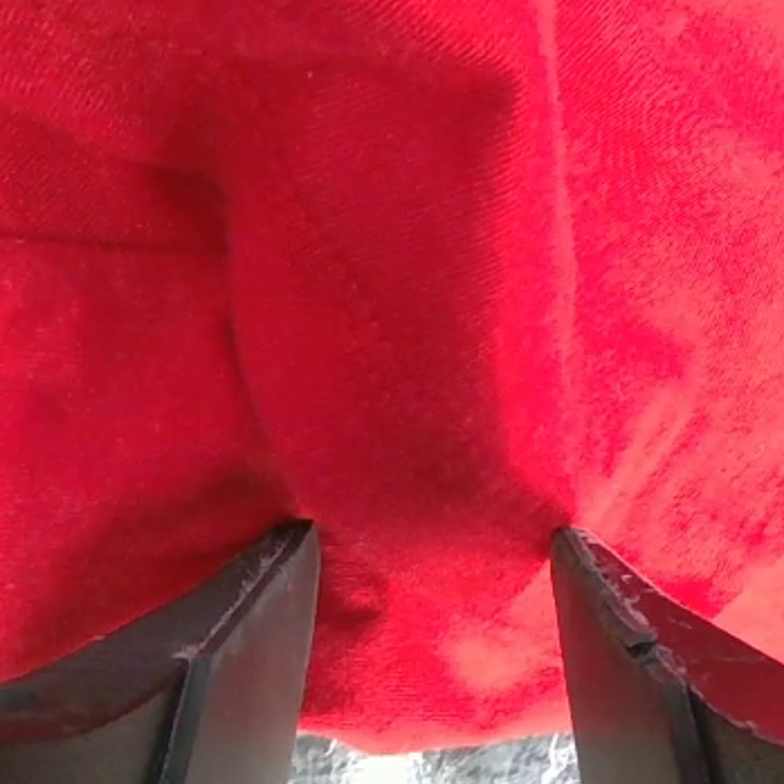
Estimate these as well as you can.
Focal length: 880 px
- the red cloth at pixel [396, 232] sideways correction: left 0.2 inches
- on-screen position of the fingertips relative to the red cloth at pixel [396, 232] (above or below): below
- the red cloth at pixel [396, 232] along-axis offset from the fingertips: 0.6 inches
